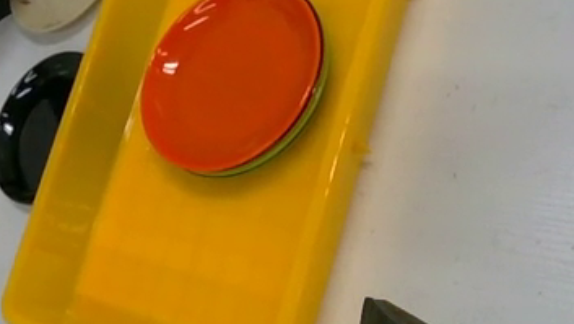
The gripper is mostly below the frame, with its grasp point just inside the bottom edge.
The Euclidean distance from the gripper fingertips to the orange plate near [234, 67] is 362 mm.
